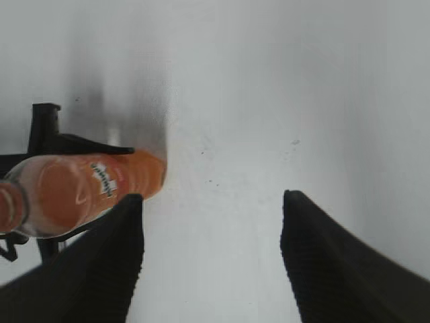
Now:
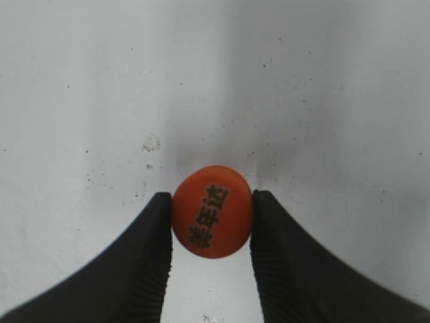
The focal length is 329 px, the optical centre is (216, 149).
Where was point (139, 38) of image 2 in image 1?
[295, 102]
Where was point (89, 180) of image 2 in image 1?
[273, 155]
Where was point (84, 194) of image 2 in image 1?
[271, 160]
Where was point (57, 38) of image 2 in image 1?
[263, 102]
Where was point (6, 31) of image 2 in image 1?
[243, 100]
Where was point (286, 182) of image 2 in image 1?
[353, 155]
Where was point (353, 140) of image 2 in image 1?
[379, 139]
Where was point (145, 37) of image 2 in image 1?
[297, 102]
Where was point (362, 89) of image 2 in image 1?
[381, 120]
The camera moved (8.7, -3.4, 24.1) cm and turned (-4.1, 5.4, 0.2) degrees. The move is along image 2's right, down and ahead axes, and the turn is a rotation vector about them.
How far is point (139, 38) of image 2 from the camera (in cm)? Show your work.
Match in image 1: (295, 102)
Lens distortion: small
Without the rotation = (295, 102) rotated by (4.1, -5.4, -0.2) degrees = (263, 79)
Disparity in x = 263 - 139 = 124 px
Pixels from centre = 263 - 216 = 47 px
Depth = (focal length * move right - pixels from centre * move ahead) / disparity = (329 * 8.7 - 47 * 24.1) / 124 = (2862.3 - 1132.7) / 124 = 1729.6 / 124 = 13.9 cm
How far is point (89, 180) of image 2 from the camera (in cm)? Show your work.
Match in image 1: (273, 155)
Lens distortion: small
Without the rotation = (273, 155) rotated by (4.1, -5.4, -0.2) degrees = (242, 131)
Disparity in x = 242 - 89 = 153 px
Pixels from centre = 242 - 216 = 26 px
Depth = (focal length * move right - pixels from centre * move ahead) / disparity = (329 * 8.7 - 26 * 24.1) / 153 = (2862.3 - 626.6) / 153 = 2235.7 / 153 = 14.6 cm
